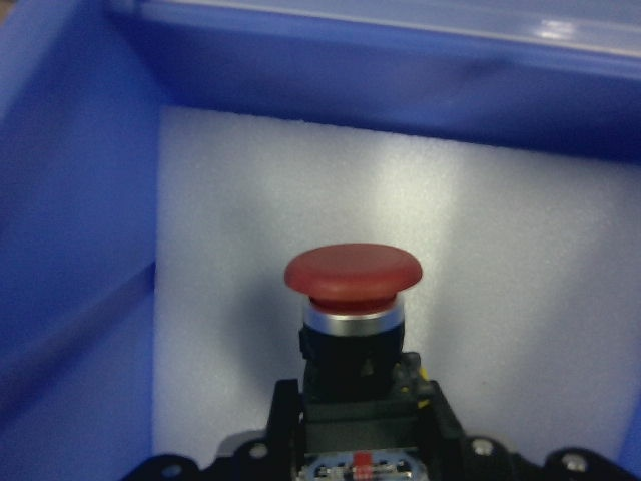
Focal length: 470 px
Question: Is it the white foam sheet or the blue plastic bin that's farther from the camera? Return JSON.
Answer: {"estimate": "white foam sheet"}

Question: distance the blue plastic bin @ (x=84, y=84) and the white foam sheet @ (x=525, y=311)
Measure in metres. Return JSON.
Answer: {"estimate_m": 0.148}

